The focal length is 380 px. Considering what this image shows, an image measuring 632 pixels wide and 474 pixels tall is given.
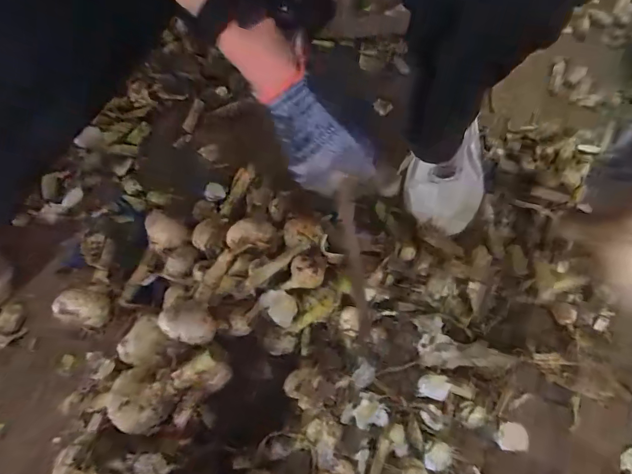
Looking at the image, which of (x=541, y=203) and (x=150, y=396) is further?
(x=541, y=203)

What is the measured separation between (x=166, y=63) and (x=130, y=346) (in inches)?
16.45

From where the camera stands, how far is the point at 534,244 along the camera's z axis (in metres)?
0.442

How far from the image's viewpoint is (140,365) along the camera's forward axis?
0.408 meters

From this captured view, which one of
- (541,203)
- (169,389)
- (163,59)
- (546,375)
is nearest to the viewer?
(169,389)

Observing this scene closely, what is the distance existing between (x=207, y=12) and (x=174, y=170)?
246 millimetres

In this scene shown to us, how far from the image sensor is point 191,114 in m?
0.586

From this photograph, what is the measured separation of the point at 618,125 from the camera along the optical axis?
0.506m

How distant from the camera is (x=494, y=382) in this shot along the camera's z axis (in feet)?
1.327

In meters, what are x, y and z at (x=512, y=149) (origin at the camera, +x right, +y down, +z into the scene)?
(0.271, -0.120, 0.507)

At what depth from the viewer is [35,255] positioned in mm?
530

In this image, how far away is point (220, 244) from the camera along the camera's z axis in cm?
46.1

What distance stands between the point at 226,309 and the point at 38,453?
0.267 meters

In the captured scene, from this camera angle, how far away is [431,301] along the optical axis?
17.11 inches

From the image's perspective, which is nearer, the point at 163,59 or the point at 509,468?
the point at 509,468

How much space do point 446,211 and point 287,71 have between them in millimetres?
259

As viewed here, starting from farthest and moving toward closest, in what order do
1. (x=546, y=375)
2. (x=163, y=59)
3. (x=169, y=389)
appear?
1. (x=163, y=59)
2. (x=546, y=375)
3. (x=169, y=389)

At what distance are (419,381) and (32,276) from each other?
51.2 cm

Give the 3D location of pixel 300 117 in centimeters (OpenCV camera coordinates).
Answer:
(-1.1, -8.8, 28.5)

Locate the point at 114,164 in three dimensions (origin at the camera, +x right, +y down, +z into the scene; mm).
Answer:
(-282, -101, 564)

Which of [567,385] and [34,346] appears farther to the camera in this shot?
[34,346]

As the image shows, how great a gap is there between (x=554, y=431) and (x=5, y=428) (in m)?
0.614

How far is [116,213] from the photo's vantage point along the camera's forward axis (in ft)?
1.764
